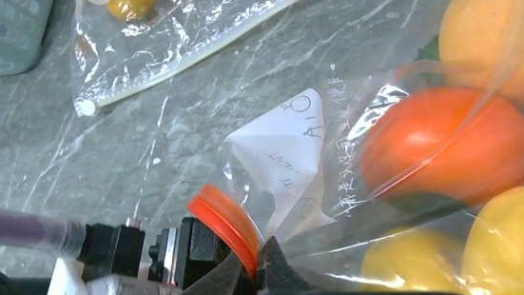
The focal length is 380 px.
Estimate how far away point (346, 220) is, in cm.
22.1
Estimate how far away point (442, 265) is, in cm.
17.2
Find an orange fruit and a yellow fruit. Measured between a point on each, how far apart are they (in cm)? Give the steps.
Orange fruit: at (460, 144), depth ~ 17.9 cm
Yellow fruit: at (410, 260), depth ~ 18.5 cm
Offset in the image plane ~ 6.1 cm
Depth offset = 18.5 - 17.9 = 0.6 cm
Total distance = sqrt(offset in the image plane**2 + depth offset**2) = sqrt(6.1**2 + 0.6**2) = 6.1 cm
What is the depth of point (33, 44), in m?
0.449
